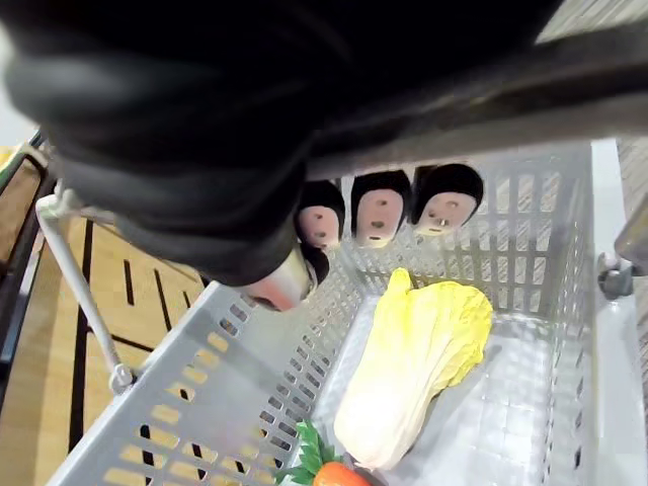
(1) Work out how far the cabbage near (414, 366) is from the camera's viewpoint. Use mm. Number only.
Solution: 276
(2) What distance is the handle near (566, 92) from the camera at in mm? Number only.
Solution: 44
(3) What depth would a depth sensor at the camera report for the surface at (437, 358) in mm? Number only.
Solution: 272
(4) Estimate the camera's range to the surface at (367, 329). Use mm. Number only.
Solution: 369
